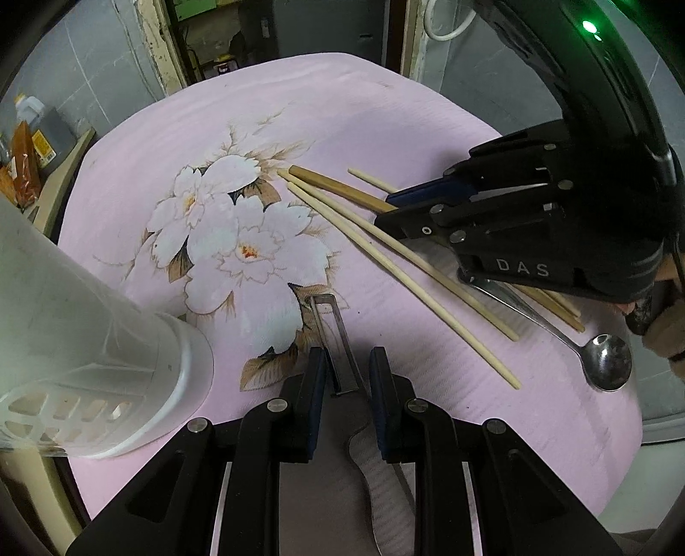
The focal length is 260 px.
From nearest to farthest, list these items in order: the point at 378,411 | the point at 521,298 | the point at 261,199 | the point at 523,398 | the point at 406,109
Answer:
the point at 378,411 → the point at 523,398 → the point at 521,298 → the point at 261,199 → the point at 406,109

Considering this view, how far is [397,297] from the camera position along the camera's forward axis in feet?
0.447

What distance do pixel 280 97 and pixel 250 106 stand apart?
0.034 meters

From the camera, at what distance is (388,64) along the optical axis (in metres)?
0.690

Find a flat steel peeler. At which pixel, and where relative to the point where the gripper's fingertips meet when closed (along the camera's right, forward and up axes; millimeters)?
(332, 338), offset (-5, -3, 10)

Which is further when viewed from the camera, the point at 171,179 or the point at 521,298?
the point at 171,179

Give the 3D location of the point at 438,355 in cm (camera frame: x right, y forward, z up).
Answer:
(4.7, 12.3, -3.3)

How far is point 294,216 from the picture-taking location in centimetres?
15.7

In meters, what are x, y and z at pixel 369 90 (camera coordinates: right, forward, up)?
(0.027, 0.220, 0.211)

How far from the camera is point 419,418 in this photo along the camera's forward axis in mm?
69

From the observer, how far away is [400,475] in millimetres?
98

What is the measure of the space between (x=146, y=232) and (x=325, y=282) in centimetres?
14.6

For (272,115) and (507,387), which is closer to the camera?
(507,387)

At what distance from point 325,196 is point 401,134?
9.3 centimetres

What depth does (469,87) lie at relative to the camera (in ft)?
1.939

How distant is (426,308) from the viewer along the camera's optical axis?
0.134 meters

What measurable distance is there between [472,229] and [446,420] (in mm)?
68

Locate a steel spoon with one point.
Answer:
(608, 362)

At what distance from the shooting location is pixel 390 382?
90 mm
